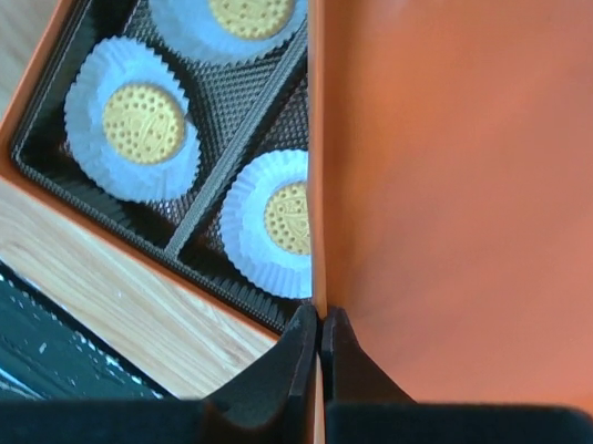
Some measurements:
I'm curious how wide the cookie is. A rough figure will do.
49 mm
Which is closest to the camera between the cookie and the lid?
the lid
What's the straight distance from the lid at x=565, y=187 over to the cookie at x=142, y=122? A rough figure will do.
237 mm
